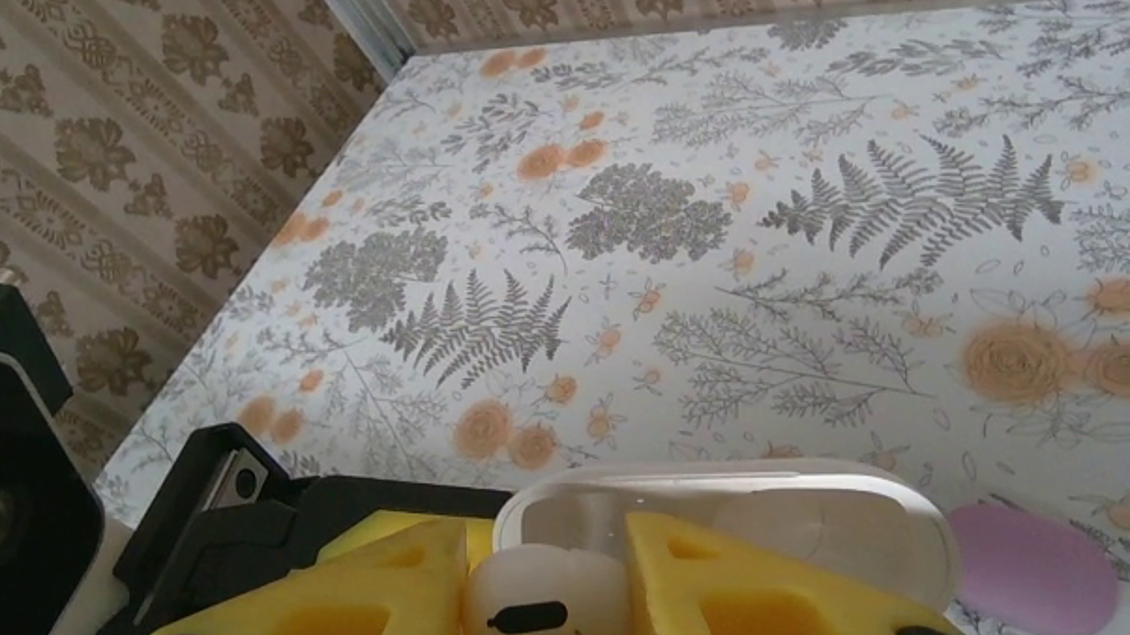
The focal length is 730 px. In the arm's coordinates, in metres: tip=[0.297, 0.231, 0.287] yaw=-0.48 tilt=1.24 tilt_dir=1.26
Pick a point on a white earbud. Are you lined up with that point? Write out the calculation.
White earbud: pixel (531, 615)
Where the gripper would land, going straight down: (545, 551)
Error right in the image ≈ 0.002 m
Error up in the image ≈ -0.010 m
Image right, in the arm's axes = (cos(yaw), sin(yaw)) = (cos(-0.48), sin(-0.48)) = (0.887, -0.462)
Image up, in the arm's axes = (-sin(yaw), cos(yaw)) = (0.462, 0.887)
Move = error right · image right + error up · image up = 0.002 · (0.887, -0.462) + (-0.010) · (0.462, 0.887) = (-0.003, -0.010) m
New position = tip + move = (0.297, 0.231) + (-0.003, -0.010) = (0.294, 0.221) m
Distance to move = √((-0.003)² + (-0.010)²) = 0.010 m
Lined up (within 0.02 m)? 0.010 < 0.02, so yes
